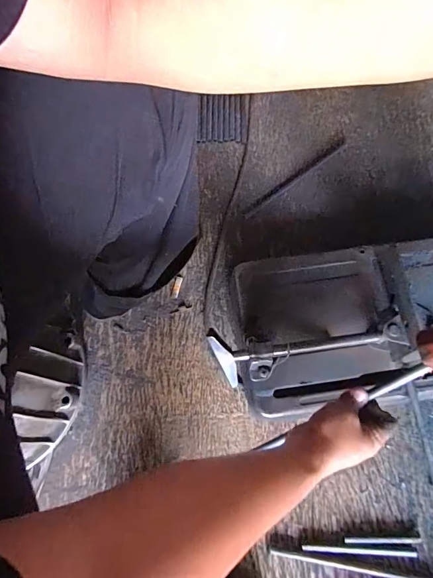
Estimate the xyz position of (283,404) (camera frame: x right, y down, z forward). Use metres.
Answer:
(0.101, 0.173, 0.560)

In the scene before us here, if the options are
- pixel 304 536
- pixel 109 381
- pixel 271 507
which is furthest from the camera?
pixel 109 381

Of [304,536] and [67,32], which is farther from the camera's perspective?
[304,536]

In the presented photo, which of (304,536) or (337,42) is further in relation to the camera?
(304,536)

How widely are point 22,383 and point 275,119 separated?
2.287 ft

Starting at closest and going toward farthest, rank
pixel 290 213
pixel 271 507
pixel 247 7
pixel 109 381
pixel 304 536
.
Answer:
1. pixel 247 7
2. pixel 271 507
3. pixel 304 536
4. pixel 109 381
5. pixel 290 213

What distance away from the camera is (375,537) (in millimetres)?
553

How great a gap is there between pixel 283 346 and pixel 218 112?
1.740 ft

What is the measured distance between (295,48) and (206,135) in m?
0.618

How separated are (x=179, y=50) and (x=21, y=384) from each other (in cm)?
48.3

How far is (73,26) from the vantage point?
21.3 cm

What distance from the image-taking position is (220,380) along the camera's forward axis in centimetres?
63.9

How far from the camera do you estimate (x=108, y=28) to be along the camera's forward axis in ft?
0.713

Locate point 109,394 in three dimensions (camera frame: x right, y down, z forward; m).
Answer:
(-0.183, 0.179, 0.637)

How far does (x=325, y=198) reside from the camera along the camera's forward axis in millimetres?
758

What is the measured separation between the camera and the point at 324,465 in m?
0.363

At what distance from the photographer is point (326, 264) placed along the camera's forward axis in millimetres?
633

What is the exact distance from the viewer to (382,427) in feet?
1.344

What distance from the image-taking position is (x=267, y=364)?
1.834 ft

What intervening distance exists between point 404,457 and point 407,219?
427 millimetres

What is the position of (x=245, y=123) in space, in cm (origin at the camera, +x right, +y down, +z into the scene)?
(6.2, -35.4, 79.9)

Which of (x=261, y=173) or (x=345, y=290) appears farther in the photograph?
(x=261, y=173)

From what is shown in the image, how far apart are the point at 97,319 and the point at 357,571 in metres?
0.564
